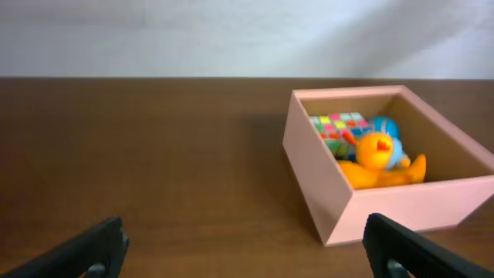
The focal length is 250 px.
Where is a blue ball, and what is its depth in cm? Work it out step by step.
Position in the image: (383, 124)
Edge pixels: (369, 121), (398, 129)
Size in pixels = sqrt((398 - 369)**2 + (129 - 121)**2) = 30 px
Physical size ~ 4.4 cm
Depth = focal length * physical size / size in pixels = 250 * 4.4 / 30 = 36.7 cm
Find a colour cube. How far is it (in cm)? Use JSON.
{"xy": [333, 123], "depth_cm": 38.9}
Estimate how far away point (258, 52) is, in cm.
58.0
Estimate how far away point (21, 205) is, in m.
0.324
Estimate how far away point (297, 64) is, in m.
0.607
